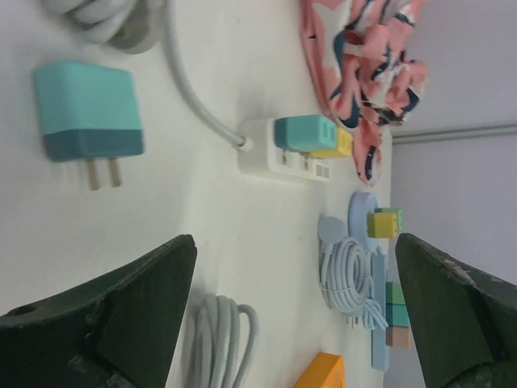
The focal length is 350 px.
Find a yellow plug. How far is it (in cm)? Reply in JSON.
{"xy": [342, 149], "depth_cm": 35.2}
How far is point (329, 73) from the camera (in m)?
0.446
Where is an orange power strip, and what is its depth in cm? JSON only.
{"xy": [321, 371], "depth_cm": 42.2}
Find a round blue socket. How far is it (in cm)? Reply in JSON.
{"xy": [330, 225], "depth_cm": 46.9}
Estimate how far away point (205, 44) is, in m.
0.279
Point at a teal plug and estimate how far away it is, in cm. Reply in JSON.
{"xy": [90, 123], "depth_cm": 16.3}
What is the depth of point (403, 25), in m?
0.495
